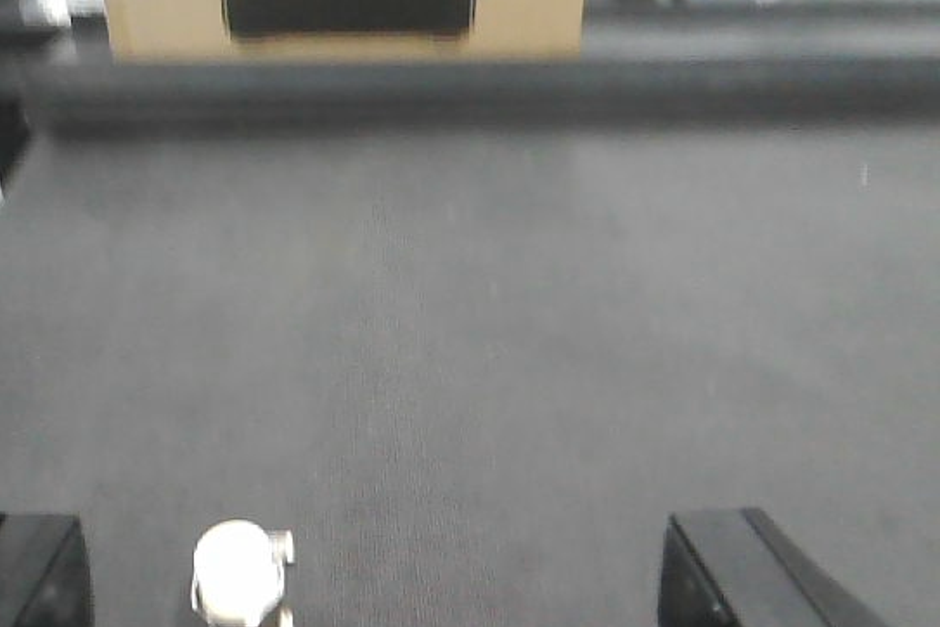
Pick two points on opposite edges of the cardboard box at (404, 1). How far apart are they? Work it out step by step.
Physical span ≈ 47.5 cm
Opposite edges: (106, 1), (582, 1)
Span in pixels = 582 - 106 = 476 px
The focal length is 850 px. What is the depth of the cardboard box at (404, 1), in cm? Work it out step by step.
Depth = focal length × physical span / span in pixels = 850 × 47.5 / 476 = 84.8 cm
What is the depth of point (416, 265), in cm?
71.2
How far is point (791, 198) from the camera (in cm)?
79.3
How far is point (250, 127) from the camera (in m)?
0.910
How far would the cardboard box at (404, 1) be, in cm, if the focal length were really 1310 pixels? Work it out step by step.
Depth = focal length × physical span / span in pixels = 1310 × 47.5 / 476 = 130.7 cm
